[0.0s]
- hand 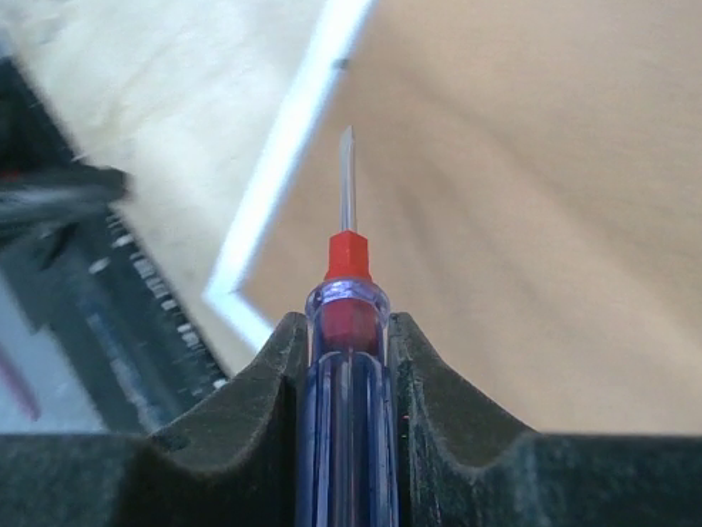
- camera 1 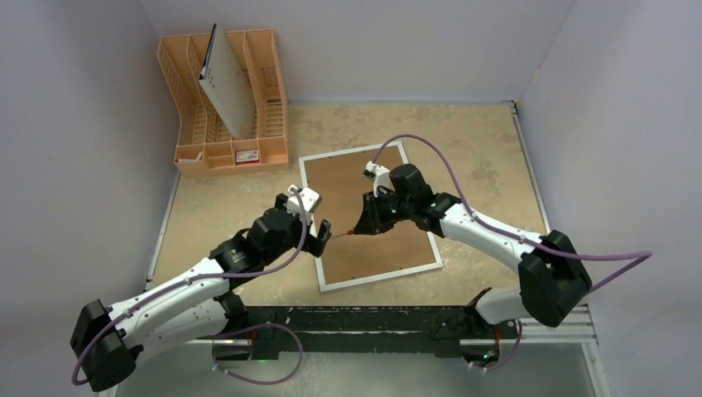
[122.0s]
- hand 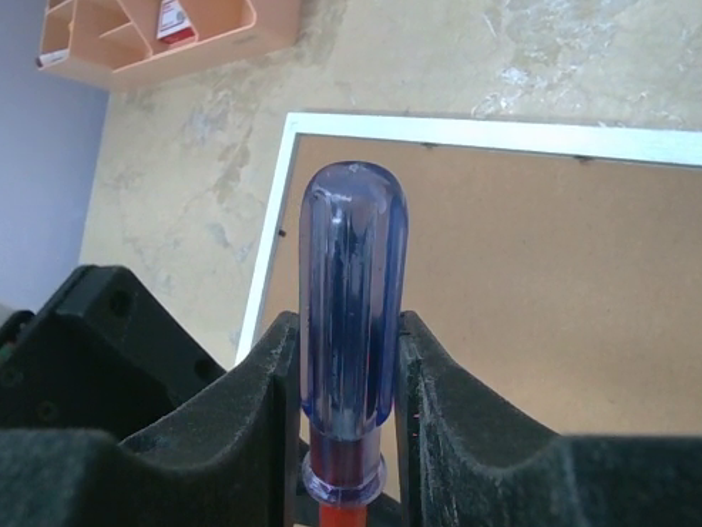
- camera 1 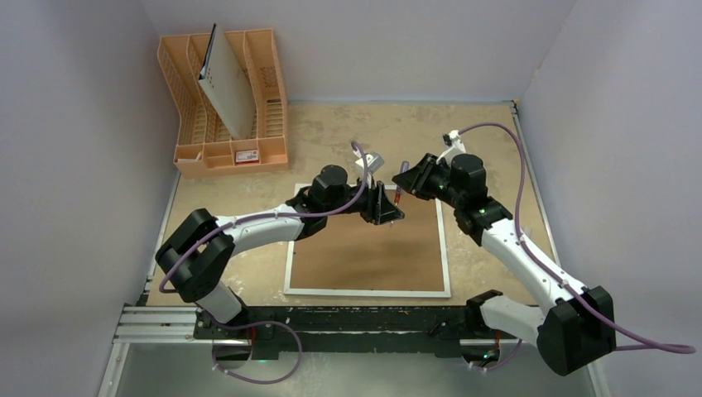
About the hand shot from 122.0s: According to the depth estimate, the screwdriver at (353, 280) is 12 centimeters from the camera.
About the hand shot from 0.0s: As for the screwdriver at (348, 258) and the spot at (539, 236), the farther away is the spot at (539, 236).
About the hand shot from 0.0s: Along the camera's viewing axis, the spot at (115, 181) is 16 centimeters out.
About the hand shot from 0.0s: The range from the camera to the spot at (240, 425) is 8 centimeters.
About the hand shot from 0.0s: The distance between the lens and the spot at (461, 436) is 8 centimeters.
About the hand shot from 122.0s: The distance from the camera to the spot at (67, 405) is 17 centimeters.
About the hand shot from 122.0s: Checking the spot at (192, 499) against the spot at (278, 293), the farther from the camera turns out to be the spot at (278, 293).
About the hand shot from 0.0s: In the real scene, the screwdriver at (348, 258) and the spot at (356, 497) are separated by 7 centimeters, point to point.
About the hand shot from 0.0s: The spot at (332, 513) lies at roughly 10 centimeters from the camera.
